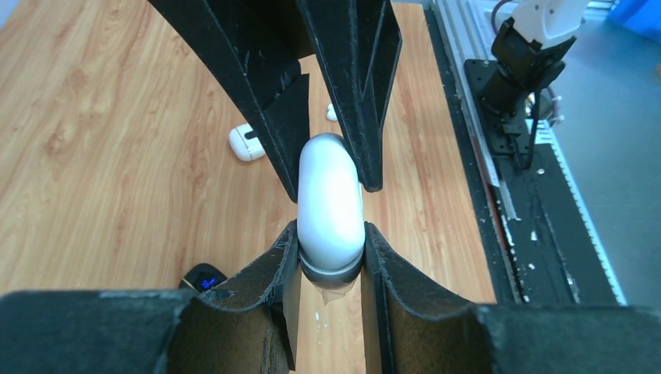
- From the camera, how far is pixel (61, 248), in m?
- 0.374 m
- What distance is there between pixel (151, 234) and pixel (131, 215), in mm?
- 37 mm
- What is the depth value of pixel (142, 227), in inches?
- 15.6 in
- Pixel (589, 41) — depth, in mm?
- 666 mm
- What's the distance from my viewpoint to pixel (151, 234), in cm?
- 39.3 cm
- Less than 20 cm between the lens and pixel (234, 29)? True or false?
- True
